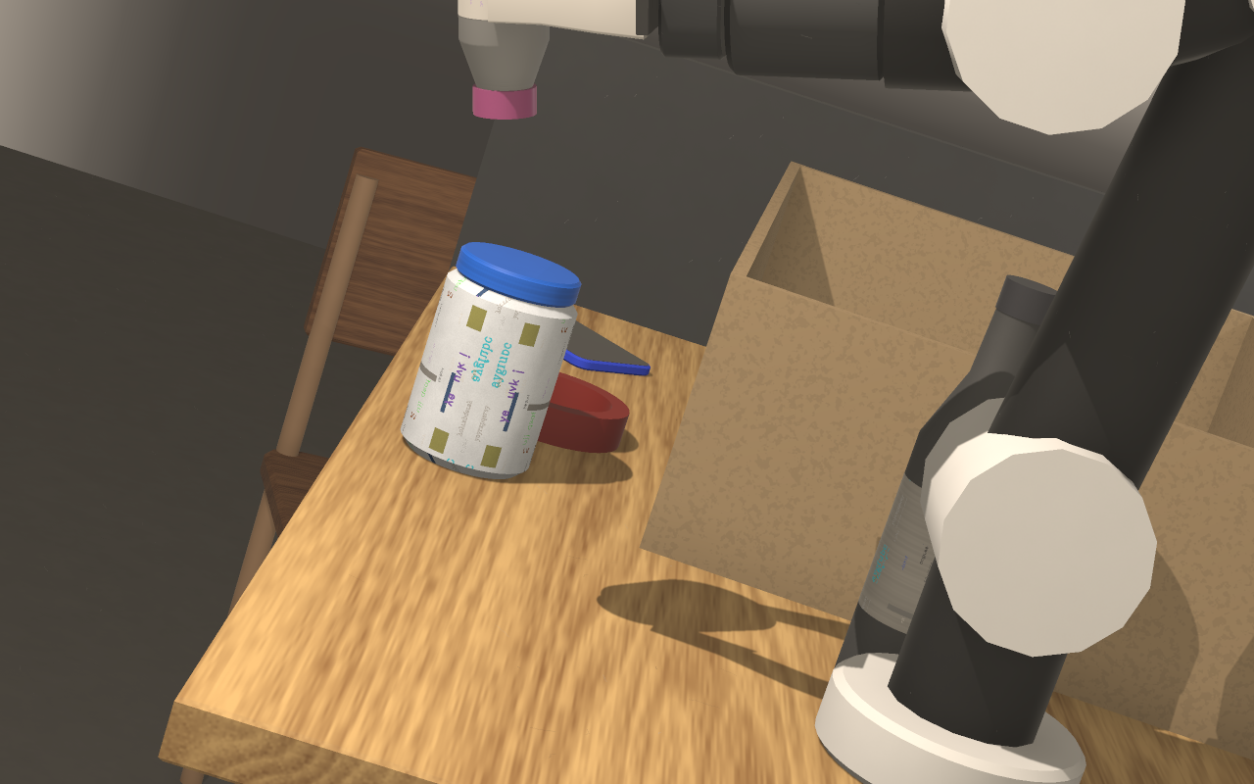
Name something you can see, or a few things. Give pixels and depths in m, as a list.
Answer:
- bottle (501, 62): 1.061 m

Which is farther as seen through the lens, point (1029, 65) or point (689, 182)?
point (689, 182)

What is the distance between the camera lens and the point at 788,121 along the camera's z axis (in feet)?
6.677

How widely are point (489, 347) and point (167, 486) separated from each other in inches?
108.08

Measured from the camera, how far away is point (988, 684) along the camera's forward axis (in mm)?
1095

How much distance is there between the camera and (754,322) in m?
1.309

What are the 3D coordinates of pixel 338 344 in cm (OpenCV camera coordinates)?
(-65.5, -10.8, 525.5)

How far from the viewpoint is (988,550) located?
1.063 m

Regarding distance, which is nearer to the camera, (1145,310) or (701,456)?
(1145,310)

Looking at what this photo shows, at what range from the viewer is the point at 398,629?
1.103 metres

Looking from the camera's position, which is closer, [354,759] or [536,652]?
[354,759]

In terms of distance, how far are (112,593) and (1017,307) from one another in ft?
8.231

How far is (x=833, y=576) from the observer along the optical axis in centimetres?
133.4

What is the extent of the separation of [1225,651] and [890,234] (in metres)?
0.643

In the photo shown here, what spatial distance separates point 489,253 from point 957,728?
43.8cm

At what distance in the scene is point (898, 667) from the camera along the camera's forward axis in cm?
112.9

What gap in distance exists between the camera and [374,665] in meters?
1.052

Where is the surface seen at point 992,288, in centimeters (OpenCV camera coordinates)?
(29.7, -8.4, 188.0)
